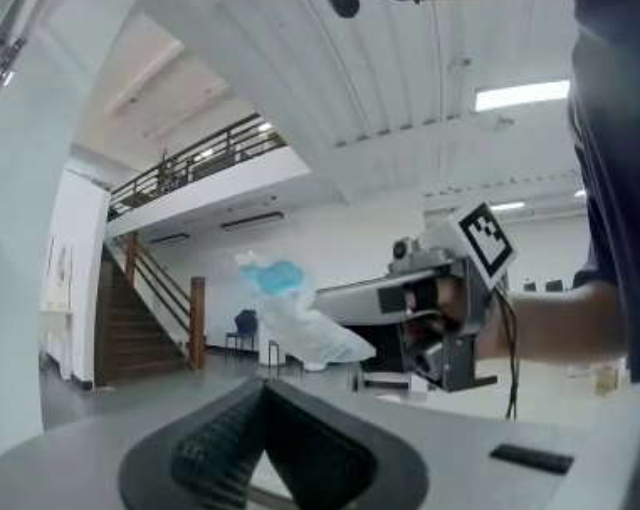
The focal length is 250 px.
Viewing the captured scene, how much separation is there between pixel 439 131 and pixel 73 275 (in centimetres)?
425.2

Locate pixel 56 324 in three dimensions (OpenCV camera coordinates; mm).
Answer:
(-2754, 765, 1736)

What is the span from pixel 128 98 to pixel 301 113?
4.377 meters

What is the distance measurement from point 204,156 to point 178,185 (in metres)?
0.699

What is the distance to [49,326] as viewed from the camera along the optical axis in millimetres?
1688

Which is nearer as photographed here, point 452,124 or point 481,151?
point 452,124

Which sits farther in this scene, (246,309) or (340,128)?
(246,309)

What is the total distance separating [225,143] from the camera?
372.6 centimetres

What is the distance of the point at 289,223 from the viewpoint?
4.113m

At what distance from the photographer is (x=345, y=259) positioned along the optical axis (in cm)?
380.8

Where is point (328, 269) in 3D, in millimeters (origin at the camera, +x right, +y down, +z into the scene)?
(129, 214, 3834)

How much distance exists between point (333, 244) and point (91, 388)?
3579 mm

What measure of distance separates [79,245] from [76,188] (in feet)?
3.292

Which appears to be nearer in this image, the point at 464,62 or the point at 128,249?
the point at 464,62

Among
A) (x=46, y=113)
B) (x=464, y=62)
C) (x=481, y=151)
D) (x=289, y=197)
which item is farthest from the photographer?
(x=289, y=197)

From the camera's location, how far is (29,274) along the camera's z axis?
1.030 ft

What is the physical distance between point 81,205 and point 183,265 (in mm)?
2544

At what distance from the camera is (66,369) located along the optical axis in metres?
1.666

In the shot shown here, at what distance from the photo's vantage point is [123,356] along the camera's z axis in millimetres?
2265

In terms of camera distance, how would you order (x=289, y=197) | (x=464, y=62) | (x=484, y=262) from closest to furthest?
(x=484, y=262), (x=464, y=62), (x=289, y=197)

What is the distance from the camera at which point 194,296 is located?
3.218 m

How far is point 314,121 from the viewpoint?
238.7 centimetres

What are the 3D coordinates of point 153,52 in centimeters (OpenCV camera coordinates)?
(-257.3, -345.8, 295.0)
